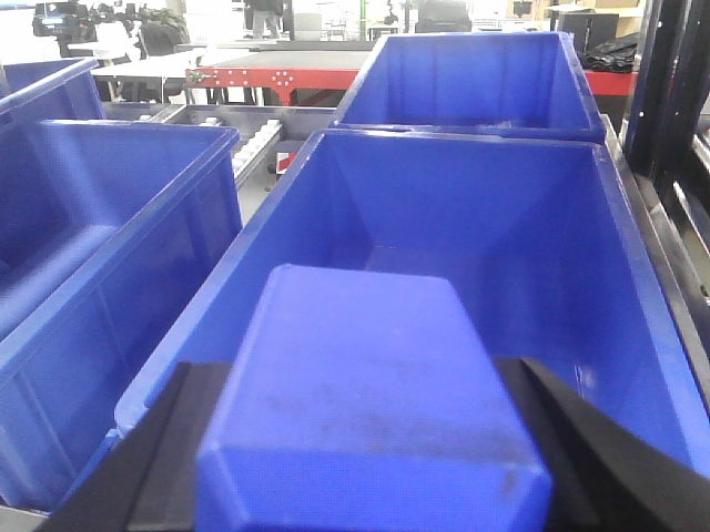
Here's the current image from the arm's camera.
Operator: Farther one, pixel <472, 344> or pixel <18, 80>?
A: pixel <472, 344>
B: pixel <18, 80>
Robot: B
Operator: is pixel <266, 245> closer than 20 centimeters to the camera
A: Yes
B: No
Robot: B
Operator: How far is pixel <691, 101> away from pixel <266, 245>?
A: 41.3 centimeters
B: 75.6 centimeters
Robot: B
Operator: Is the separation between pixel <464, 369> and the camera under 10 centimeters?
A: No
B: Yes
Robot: B
